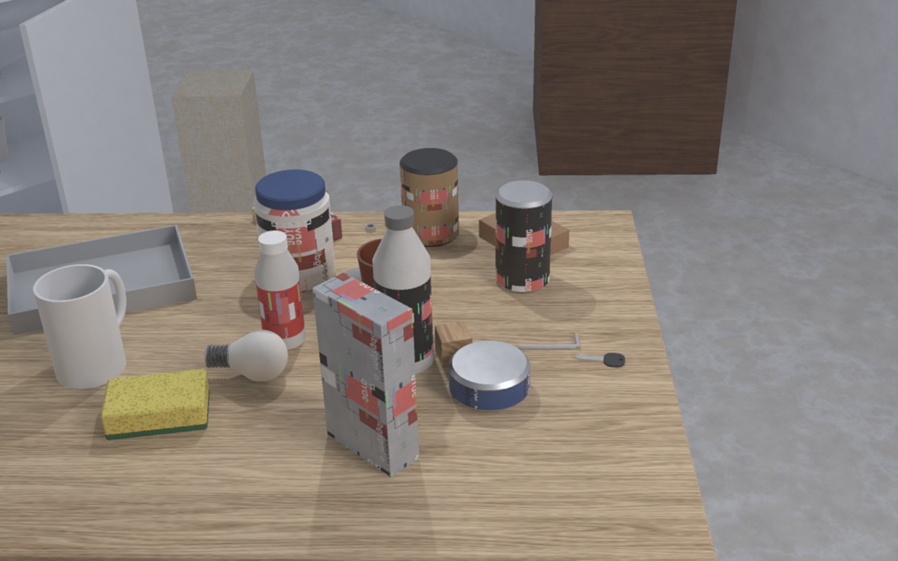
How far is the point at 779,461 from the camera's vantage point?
7.966 ft

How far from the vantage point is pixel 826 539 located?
2.220 m

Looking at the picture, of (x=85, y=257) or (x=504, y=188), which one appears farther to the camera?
(x=85, y=257)

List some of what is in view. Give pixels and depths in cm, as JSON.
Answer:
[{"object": "box", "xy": [367, 372], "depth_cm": 97.6}, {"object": "sponge", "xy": [156, 404], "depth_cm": 107.5}]

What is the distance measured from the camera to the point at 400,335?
95.6 centimetres

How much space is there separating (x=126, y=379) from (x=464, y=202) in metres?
2.478

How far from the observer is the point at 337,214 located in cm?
147.6

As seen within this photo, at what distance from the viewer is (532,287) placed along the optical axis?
50.69 inches

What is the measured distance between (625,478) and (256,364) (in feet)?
1.294

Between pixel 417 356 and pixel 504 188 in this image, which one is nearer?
pixel 417 356

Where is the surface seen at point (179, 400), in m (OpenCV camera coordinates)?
(-0.270, 0.120, 1.081)

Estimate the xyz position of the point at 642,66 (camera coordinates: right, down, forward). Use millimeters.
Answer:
(624, -687, 3472)

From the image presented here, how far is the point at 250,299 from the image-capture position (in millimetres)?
1297

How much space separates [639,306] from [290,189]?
1.411 ft

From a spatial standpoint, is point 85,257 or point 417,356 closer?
point 417,356

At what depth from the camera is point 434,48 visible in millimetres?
4805

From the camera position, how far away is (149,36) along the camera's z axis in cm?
502.8

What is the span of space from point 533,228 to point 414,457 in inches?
13.24
